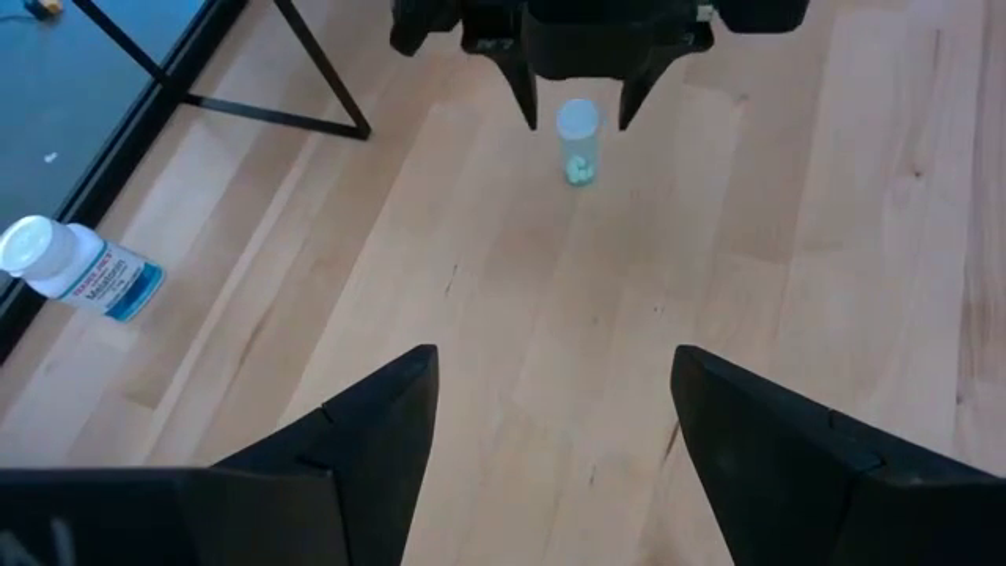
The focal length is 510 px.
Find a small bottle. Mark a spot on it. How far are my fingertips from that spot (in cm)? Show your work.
Where the fingertips would meet: at (554, 376), depth ≈ 11.0 cm
Small bottle: at (88, 274), depth ≈ 34.0 cm
Forward = object depth - fingertip depth = 34.0 - 11.0 = 23.0 cm
Right of the fingertips ≈ -29.3 cm
Down from the fingertips ≈ -2.8 cm
Straight-line distance = sqrt(forward^2 + right^2 + down^2) = sqrt(23.0^2 + (-29.3)^2 + (-2.8)^2) = 37.4 cm
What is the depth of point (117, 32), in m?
0.40
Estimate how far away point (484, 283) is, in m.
0.35
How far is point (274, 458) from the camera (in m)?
0.06
